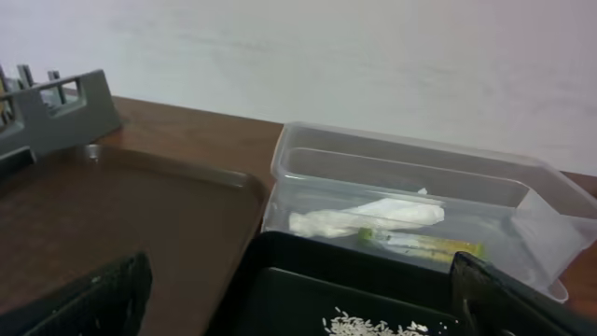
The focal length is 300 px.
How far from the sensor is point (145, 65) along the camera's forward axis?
1.975ft

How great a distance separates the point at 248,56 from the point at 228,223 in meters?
0.347

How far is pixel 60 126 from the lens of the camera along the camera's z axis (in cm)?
41.4

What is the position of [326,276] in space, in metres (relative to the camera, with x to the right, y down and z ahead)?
(0.030, 0.107, 0.295)

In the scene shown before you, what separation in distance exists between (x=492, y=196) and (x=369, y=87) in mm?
284

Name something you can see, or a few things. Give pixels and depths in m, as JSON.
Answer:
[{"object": "black tray", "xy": [298, 272], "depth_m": 0.300}]

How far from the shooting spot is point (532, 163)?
0.358 meters

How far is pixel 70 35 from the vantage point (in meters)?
0.591

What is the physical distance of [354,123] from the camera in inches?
23.75

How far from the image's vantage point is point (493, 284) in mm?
74

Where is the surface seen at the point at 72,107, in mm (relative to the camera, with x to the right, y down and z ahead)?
(-319, -84, 427)

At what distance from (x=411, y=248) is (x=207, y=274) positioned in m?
0.206

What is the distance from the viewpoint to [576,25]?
0.473 m

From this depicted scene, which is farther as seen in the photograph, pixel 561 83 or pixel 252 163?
pixel 561 83

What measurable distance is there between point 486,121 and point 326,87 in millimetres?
307

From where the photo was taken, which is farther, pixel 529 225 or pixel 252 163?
pixel 252 163

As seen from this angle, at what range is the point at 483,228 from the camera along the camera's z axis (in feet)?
0.912

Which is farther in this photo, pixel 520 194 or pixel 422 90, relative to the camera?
pixel 422 90
